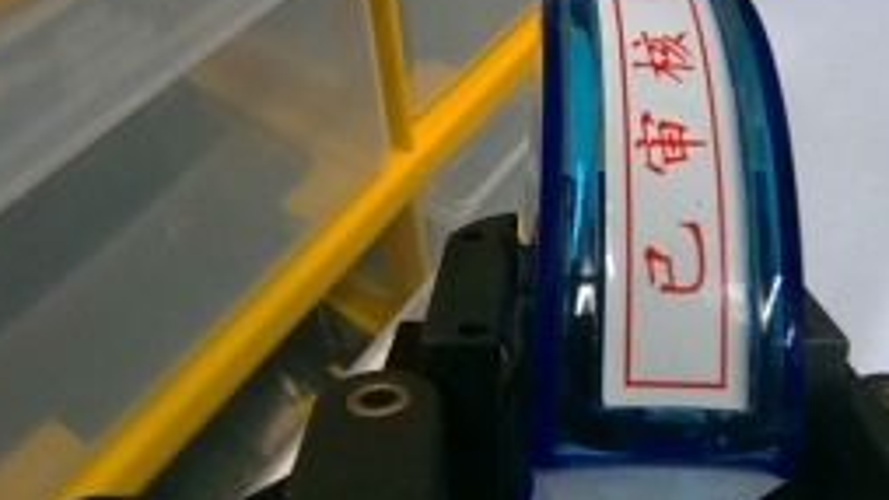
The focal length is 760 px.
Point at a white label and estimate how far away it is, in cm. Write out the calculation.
Location: (673, 190)
Edges: (608, 198), (745, 196)
Size in the image = √((745 - 608)² + (198 - 196)²) = 137 px
True size ≈ 1.4 cm
Distance from the camera = focal length · true size / size in the image = 760 · 1.4 / 137 = 7.8 cm
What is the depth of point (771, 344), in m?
0.071
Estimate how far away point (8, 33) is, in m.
0.079
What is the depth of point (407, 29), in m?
0.161
